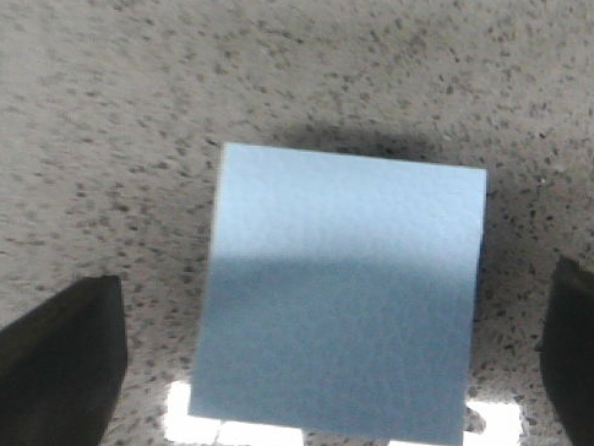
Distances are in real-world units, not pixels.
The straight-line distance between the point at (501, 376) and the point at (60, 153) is 16 centimetres.
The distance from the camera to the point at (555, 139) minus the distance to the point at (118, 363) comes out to 9 centimetres.
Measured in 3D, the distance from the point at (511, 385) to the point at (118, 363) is 13 centimetres.
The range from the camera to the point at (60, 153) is 21 centimetres.
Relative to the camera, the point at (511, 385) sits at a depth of 19 centimetres.
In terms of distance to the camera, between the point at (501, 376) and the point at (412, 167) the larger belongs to the point at (501, 376).
